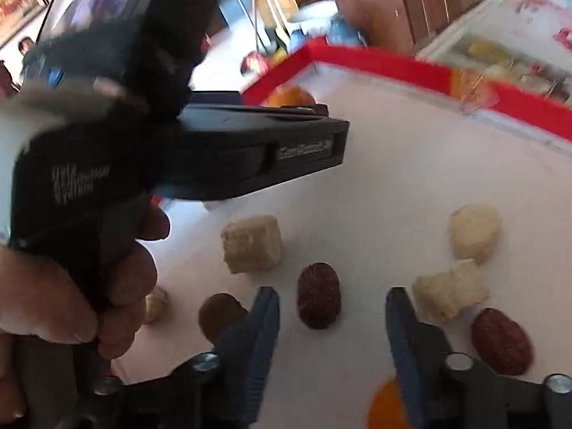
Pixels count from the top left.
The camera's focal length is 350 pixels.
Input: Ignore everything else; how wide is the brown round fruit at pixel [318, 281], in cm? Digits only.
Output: 1.8
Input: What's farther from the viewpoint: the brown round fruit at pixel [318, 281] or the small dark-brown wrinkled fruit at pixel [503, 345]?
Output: brown round fruit
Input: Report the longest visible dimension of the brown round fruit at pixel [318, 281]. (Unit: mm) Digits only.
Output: 28
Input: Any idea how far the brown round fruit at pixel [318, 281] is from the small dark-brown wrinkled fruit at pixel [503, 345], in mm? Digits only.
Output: 79
